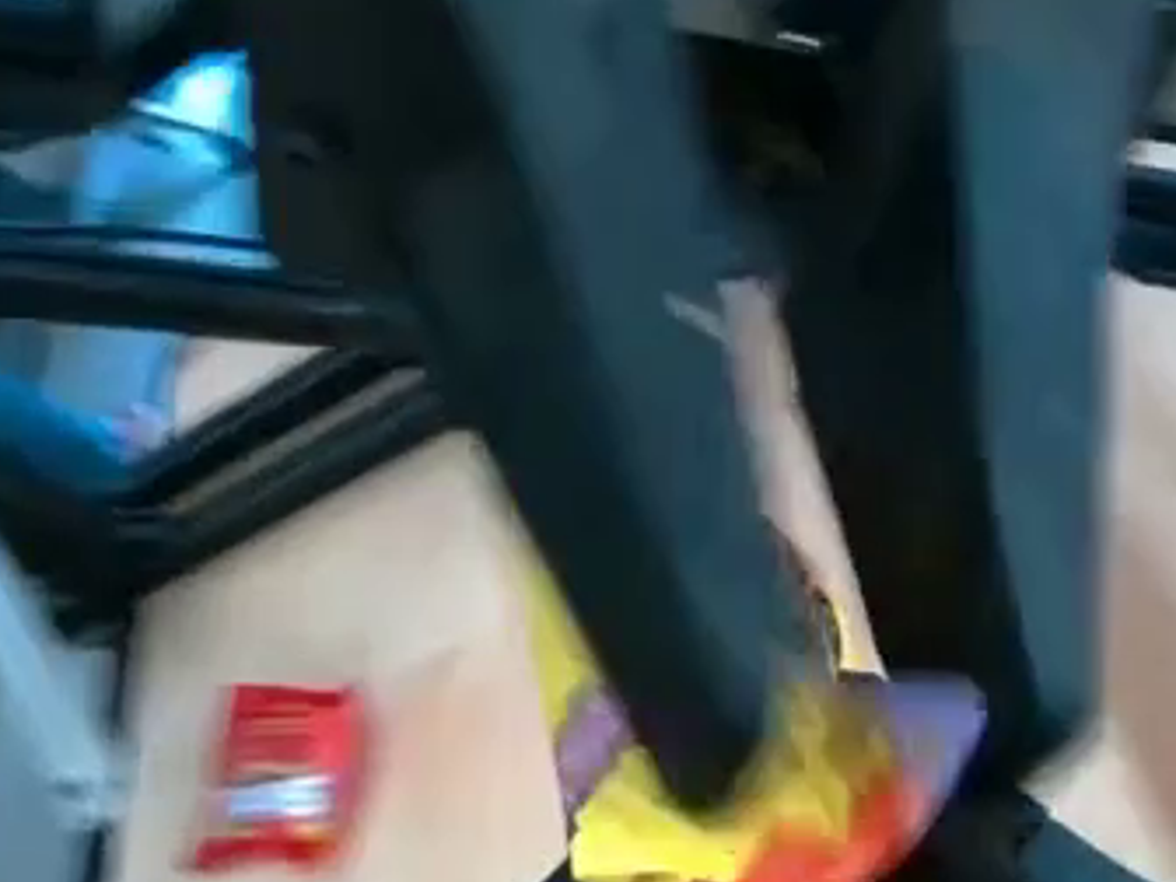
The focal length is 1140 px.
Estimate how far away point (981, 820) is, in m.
0.074
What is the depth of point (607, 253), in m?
0.067
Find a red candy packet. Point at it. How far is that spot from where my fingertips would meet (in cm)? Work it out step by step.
Where the fingertips would meet: at (811, 724), depth: about 10.9 cm
Red candy packet: at (285, 754), depth: about 40.2 cm
Forward = object depth - fingertip depth = 40.2 - 10.9 = 29.3 cm
Right of the fingertips: about -15.8 cm
Down from the fingertips: about 6.1 cm
Distance = sqrt(forward^2 + right^2 + down^2) = sqrt(29.3^2 + (-15.8)^2 + 6.1^2) = 33.8 cm
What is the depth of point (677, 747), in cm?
6.7
